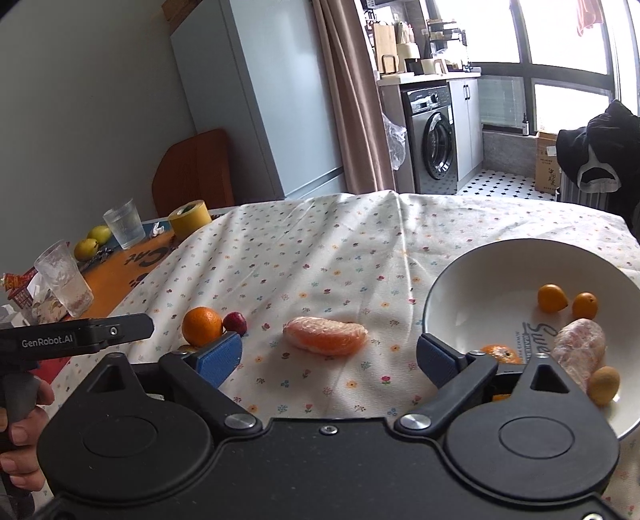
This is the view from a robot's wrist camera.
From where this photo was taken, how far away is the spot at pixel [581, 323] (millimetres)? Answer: 164 millimetres
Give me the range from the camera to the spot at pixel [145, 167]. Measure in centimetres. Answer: 110.3 centimetres
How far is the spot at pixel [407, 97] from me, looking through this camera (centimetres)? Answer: 137.3 centimetres
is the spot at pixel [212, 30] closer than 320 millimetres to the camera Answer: no
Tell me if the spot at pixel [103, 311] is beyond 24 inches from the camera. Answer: no
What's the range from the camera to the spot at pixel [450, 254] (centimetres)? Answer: 31.7 centimetres
